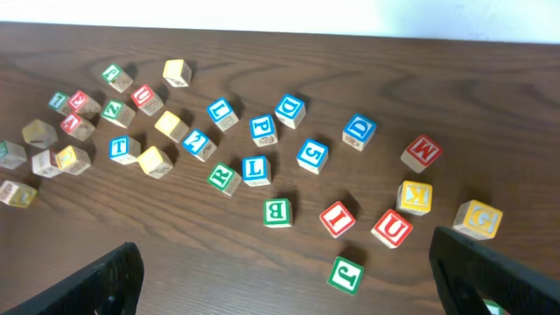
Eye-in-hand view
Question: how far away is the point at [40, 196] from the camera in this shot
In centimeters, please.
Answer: 44.3cm

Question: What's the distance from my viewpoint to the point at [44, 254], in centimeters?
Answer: 40.8cm

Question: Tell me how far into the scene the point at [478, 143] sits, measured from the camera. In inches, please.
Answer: 13.6in

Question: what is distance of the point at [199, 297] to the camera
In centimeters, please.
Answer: 34.8cm

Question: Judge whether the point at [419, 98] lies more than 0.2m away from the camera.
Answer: yep

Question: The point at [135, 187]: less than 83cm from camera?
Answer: yep

